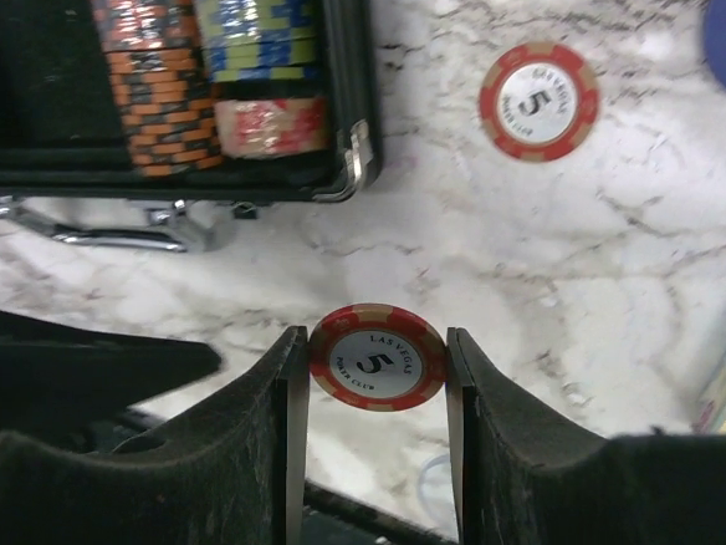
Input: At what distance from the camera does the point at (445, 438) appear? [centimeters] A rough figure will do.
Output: 26 centimeters
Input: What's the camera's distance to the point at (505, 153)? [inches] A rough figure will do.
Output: 7 inches
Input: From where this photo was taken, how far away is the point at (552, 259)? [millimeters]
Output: 200 millimeters
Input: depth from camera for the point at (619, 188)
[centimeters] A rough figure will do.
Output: 18 centimeters
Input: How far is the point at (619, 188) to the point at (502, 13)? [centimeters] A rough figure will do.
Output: 7 centimeters
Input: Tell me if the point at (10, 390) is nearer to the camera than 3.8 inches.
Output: No
